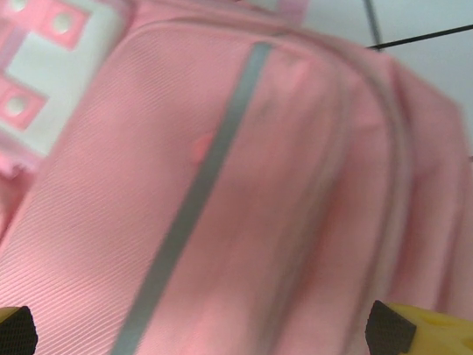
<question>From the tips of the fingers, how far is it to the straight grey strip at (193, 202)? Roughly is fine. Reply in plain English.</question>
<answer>Right now, the straight grey strip at (193, 202) is 66 mm from the gripper tips.</answer>
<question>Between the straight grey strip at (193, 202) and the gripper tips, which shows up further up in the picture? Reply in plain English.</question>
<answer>In the picture, the straight grey strip at (193, 202) appears further up.</answer>
